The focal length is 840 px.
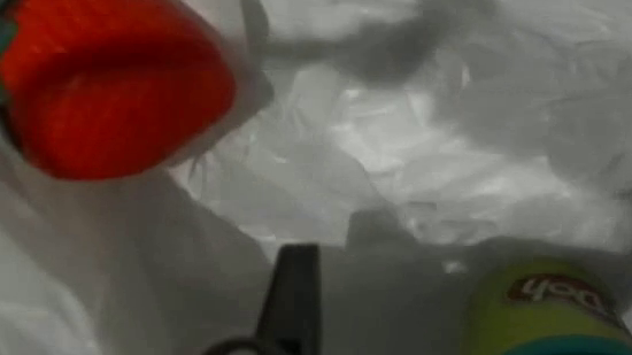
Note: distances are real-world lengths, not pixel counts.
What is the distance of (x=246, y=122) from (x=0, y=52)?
0.189ft

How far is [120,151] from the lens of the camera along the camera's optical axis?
172mm

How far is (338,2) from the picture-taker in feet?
0.617

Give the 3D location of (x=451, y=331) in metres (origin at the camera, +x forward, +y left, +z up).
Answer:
(0.218, -0.035, -0.040)

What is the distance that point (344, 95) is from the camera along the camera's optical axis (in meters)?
0.197

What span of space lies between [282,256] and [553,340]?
0.188ft

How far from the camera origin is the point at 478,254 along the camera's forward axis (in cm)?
20.8

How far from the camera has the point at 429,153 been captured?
0.654 feet

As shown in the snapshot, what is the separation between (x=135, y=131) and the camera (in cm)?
16.9

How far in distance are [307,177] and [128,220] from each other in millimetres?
43

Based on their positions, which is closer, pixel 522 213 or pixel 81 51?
pixel 81 51

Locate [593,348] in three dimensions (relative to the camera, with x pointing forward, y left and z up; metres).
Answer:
(0.159, -0.053, -0.033)

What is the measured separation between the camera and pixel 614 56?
0.592 feet

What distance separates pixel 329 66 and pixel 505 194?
52 mm

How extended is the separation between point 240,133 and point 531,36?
0.071 meters

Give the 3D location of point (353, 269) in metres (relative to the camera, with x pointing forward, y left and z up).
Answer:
(0.214, -0.010, -0.023)

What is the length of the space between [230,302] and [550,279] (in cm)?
8.0

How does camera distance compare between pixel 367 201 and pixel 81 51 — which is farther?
pixel 367 201

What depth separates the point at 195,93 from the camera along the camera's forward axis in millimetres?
172

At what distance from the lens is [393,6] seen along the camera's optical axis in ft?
0.613
